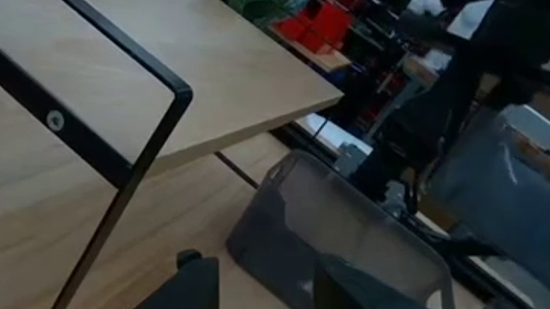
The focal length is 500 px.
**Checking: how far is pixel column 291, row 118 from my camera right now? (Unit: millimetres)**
371 millimetres.

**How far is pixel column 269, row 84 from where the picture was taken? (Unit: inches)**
16 inches.

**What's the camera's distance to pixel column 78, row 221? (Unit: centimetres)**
35 centimetres.

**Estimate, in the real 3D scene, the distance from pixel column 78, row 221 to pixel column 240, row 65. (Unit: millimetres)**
171 millimetres.

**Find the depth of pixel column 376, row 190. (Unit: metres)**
0.75 metres.

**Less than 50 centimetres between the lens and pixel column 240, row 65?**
Yes.

